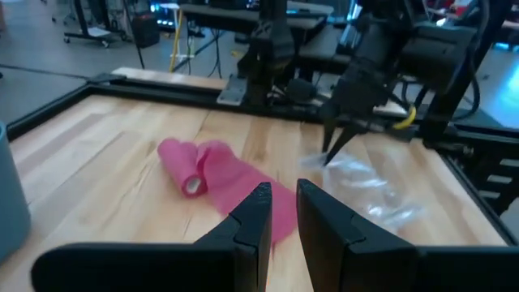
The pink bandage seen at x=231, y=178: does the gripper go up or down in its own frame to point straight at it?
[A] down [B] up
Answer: [A]
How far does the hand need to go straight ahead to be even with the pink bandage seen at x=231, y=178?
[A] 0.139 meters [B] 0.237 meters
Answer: [B]
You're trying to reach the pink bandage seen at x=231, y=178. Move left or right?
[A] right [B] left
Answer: [B]
